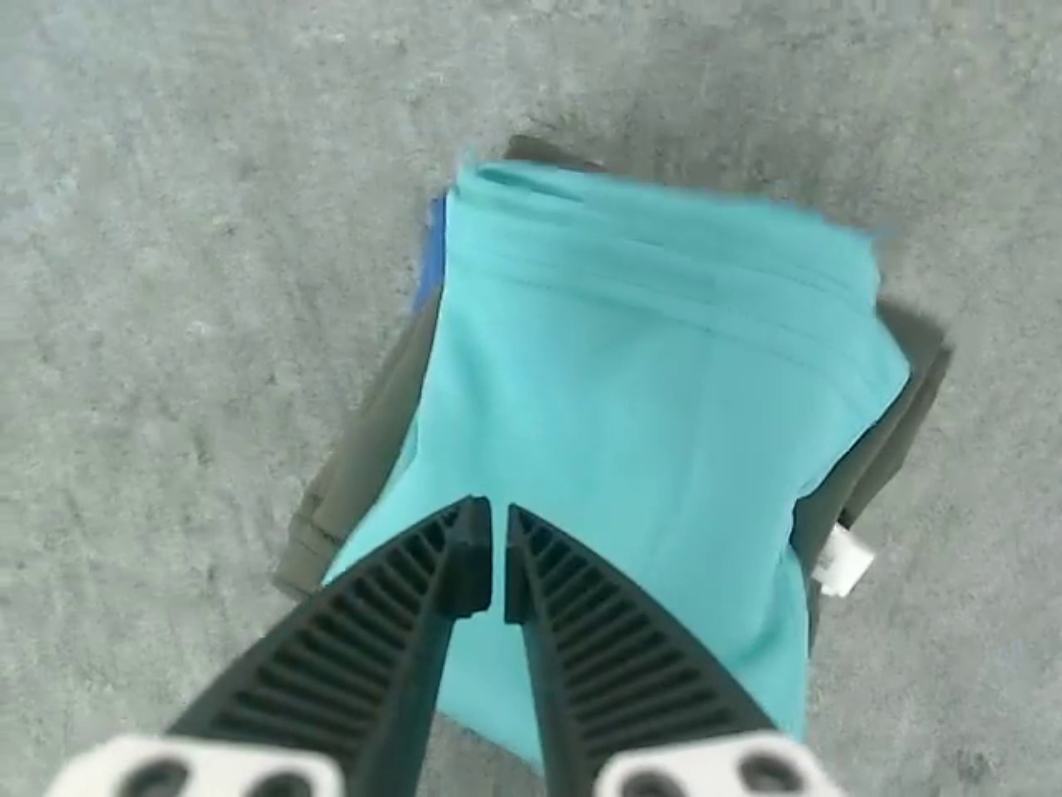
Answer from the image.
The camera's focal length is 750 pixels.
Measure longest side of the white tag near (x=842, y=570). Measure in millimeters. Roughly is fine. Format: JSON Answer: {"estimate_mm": 18}
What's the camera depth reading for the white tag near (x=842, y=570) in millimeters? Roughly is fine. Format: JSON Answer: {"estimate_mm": 201}
